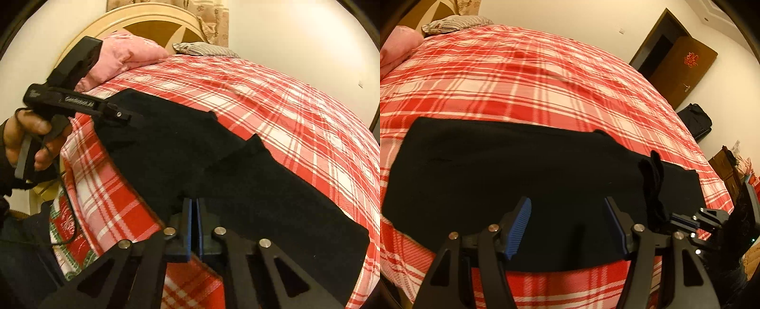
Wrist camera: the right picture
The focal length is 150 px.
I wonder if point (648, 187) is further away from the camera than point (516, 236).
yes

Which one is more in the foreground, point (630, 231) or point (548, 83)?
point (630, 231)

Camera distance of the red plaid bed @ (527, 78)? Report lengths in inches. Round it.
10 inches

What's the depth of point (563, 247) in this frame? Report lengths in inches. Round it.
4 inches

Would you say point (644, 155) sits under 4 inches away from the camera?
no

Does point (553, 54) sit beyond the 33 inches mark from the camera?
no

I need the actual distance from point (644, 155) to the red plaid bed @ (527, 78), not the on-screen one. Report lengths in inches. Round it.
11 inches

